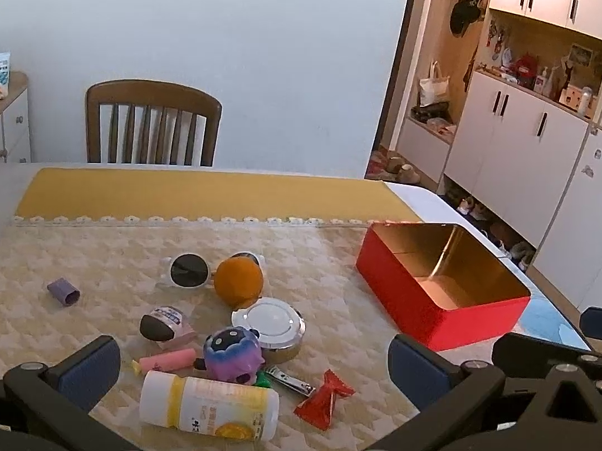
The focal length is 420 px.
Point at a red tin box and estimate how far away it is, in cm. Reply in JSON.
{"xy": [440, 285], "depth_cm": 56.2}
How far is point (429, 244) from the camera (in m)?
0.59
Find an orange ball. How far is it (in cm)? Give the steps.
Pixel: (238, 282)
Edges: (220, 263), (257, 299)
Size in the image = sqrt((257 - 220)^2 + (299 - 263)^2) = 52 px
Real size ≈ 5.5 cm
Depth = focal length * real size / size in the image = 420 * 5.5 / 52 = 44.4 cm
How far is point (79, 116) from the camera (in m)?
1.24
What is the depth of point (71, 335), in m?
0.38
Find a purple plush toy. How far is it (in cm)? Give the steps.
Pixel: (232, 352)
Edges: (204, 355), (262, 355)
Size in the image = 262 - 204 = 58 px
Real size ≈ 5.0 cm
Depth = focal length * real size / size in the image = 420 * 5.0 / 58 = 36.2 cm
